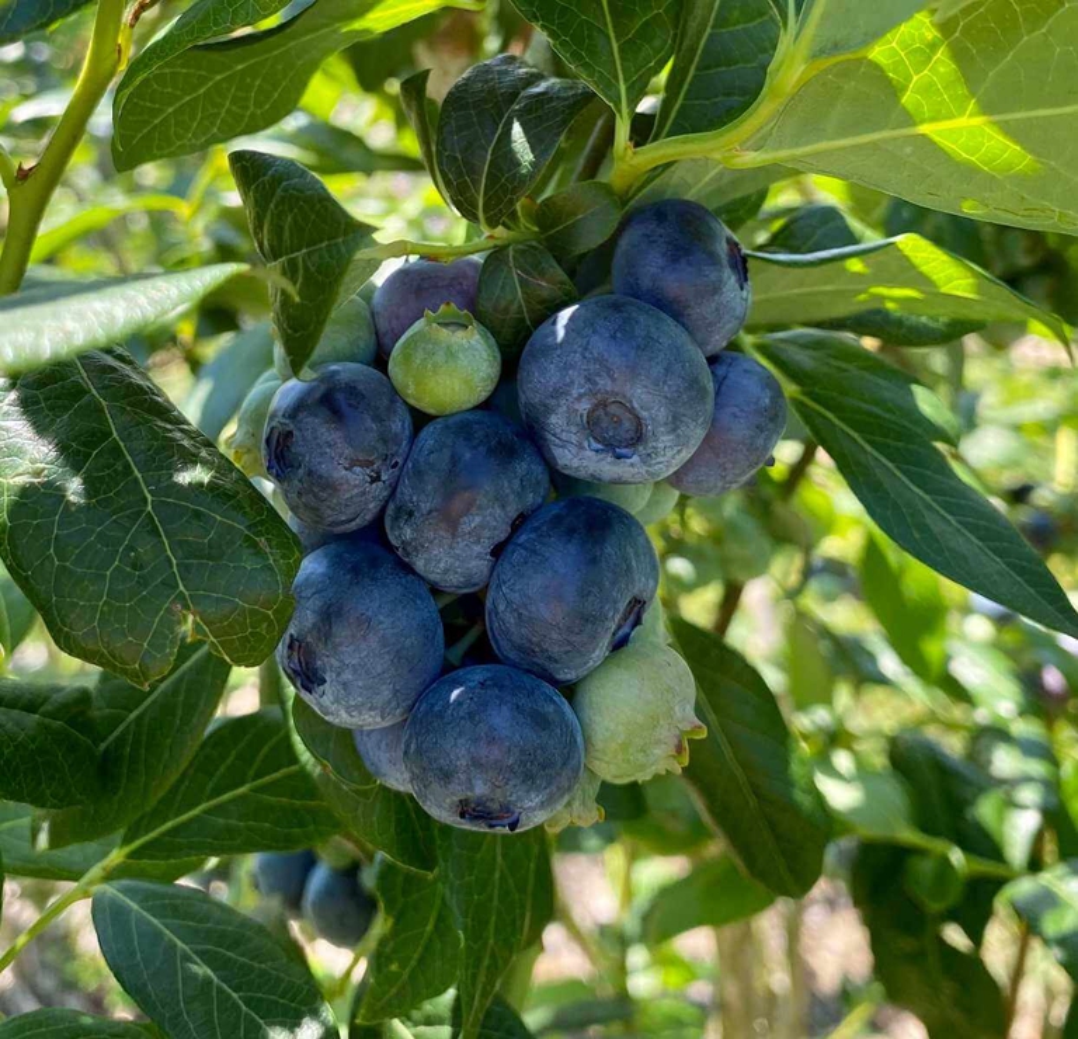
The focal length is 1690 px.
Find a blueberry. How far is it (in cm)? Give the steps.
Pixel: (614, 392)
Opposite edges: (528, 341), (701, 440)
Size in the image = sqrt((701 - 528)^2 + (440 - 341)^2) = 199 px
Physical size: about 1.7 cm
Depth = focal length * physical size / size in the image = 1690 * 1.7 / 199 = 14.4 cm
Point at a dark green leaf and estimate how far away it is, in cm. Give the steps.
Pixel: (753, 768)
Opposite edges: (680, 619), (800, 895)
Size in the image = sqrt((800 - 680)^2 + (895 - 619)^2) = 301 px
Physical size: about 3.4 cm
Depth = focal length * physical size / size in the image = 1690 * 3.4 / 301 = 19.1 cm
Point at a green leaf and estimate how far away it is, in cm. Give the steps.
Pixel: (886, 288)
Opposite edges: (754, 280), (1066, 325)
Size in the image = sqrt((1066 - 754)^2 + (325 - 280)^2) = 315 px
Physical size: about 3.2 cm
Depth = focal length * physical size / size in the image = 1690 * 3.2 / 315 = 17.2 cm
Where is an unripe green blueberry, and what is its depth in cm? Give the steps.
Pixel: (637, 713)
Opposite edges: (621, 782), (656, 643)
Size in the image = sqrt((656 - 621)^2 + (782 - 643)^2) = 143 px
Physical size: about 1.2 cm
Depth = focal length * physical size / size in the image = 1690 * 1.2 / 143 = 14.2 cm
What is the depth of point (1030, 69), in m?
0.14
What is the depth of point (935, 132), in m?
0.14
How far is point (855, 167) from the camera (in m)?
0.15
